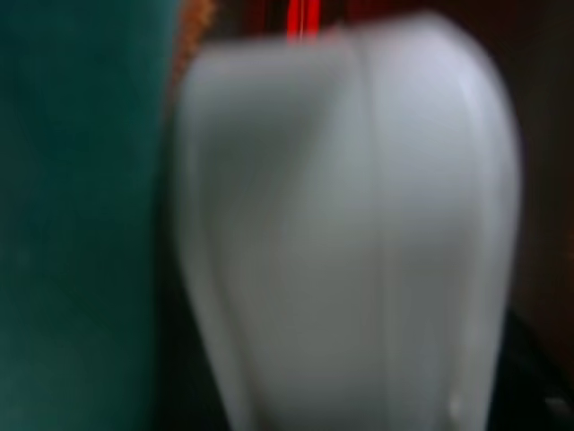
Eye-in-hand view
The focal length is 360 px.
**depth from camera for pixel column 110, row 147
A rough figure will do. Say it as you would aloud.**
seven centimetres

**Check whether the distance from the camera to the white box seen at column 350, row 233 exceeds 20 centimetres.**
no

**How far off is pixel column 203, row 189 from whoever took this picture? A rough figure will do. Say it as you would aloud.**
eight centimetres

